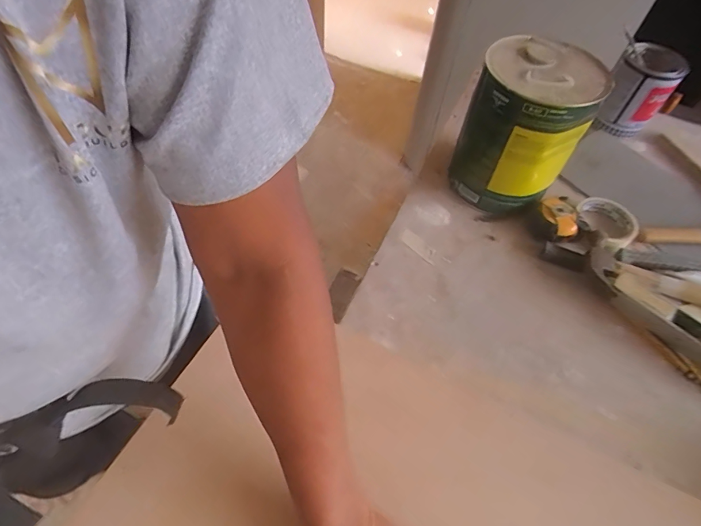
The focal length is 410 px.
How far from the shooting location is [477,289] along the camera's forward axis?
0.587 metres

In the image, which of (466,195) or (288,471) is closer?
(288,471)

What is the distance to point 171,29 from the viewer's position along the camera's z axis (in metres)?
0.164

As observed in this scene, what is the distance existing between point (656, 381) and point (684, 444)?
78 mm

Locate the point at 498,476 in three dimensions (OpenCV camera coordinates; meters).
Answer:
(0.158, 0.228, 0.440)

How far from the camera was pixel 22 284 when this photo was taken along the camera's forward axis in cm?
21.6

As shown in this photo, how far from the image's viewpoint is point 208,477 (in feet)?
1.377

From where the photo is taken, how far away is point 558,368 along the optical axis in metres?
0.522

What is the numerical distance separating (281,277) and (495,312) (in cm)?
39.2

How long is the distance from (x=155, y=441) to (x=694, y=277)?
2.340 feet

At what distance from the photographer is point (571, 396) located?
19.56 inches

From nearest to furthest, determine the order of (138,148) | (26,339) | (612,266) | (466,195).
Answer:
(138,148) → (26,339) → (612,266) → (466,195)

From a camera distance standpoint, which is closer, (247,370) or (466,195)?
(247,370)

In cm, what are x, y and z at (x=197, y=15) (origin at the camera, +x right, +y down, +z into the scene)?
(-6.1, -9.9, 16.5)

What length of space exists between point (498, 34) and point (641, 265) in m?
0.516

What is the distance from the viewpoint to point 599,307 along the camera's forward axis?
569 millimetres

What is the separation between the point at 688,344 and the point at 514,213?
274 millimetres

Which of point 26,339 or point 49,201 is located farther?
point 26,339

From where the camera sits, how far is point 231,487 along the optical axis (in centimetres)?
41.7

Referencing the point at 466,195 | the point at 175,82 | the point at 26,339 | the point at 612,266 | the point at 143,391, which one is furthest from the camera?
the point at 466,195

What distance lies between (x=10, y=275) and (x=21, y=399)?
12.3 centimetres

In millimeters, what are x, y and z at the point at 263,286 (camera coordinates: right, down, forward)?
(-57, 15, 268)

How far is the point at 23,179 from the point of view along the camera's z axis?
17.9cm
